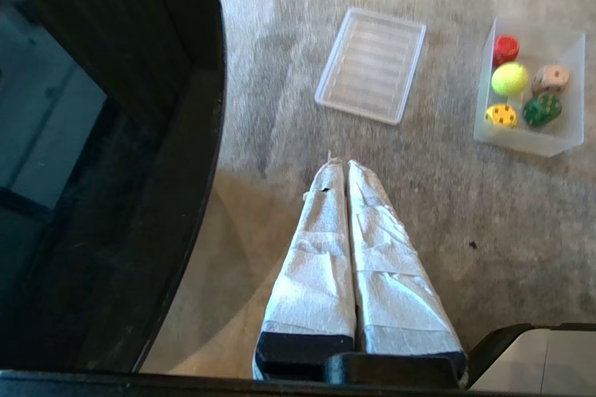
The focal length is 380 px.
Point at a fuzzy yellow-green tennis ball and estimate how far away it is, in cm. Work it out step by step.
Position in the image: (510, 74)
Edges: (509, 62), (509, 96)
Size in the image = 96 − 62 = 34 px
True size ≈ 6.7 cm
Depth = focal length × true size ÷ size in the image = 380 × 6.7 ÷ 34 = 74.9 cm
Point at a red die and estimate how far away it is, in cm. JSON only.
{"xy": [505, 43], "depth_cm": 78.5}
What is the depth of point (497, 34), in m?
0.81
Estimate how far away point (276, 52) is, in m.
0.85
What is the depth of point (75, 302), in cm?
24.1
